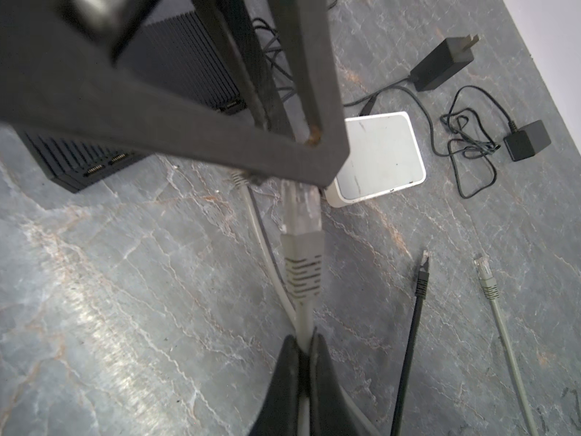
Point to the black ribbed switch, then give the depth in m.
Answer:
[174,65], 0.171 m

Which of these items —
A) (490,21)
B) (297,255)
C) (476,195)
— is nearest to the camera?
(297,255)

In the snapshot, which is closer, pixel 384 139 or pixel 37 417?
pixel 37 417

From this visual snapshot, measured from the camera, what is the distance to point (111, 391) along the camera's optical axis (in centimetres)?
15.8

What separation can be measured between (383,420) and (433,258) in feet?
0.481

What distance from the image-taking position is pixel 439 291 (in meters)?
0.248

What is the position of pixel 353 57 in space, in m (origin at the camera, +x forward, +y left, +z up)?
(0.254, -0.068, 0.161)

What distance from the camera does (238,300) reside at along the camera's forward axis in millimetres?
186

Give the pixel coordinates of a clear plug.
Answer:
(301,205)

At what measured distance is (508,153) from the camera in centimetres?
31.8

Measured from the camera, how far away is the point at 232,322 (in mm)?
183

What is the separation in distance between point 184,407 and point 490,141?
383 millimetres

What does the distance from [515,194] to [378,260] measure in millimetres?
238

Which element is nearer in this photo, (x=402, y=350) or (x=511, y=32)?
(x=402, y=350)

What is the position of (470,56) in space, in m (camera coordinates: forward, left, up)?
(0.240, -0.188, 0.157)

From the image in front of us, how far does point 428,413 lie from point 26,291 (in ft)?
1.040

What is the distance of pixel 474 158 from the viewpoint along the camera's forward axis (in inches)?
11.54

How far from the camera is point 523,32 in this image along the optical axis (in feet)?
1.228

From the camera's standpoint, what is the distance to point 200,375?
0.566ft
